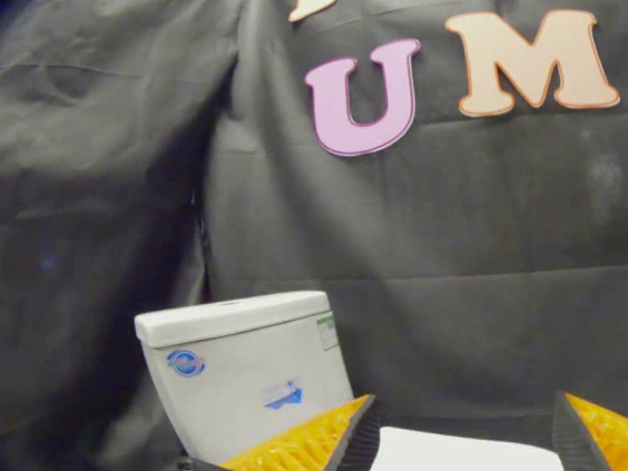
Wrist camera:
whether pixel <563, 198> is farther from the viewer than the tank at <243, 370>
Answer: Yes
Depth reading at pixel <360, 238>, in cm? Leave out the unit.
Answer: 80.1
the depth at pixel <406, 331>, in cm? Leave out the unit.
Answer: 74.3
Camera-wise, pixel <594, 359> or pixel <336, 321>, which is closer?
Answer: pixel <594, 359>
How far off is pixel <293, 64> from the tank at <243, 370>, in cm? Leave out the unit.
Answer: 85.4
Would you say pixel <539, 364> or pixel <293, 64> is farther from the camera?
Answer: pixel <293, 64>
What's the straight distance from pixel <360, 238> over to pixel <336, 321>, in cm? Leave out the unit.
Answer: 22.3
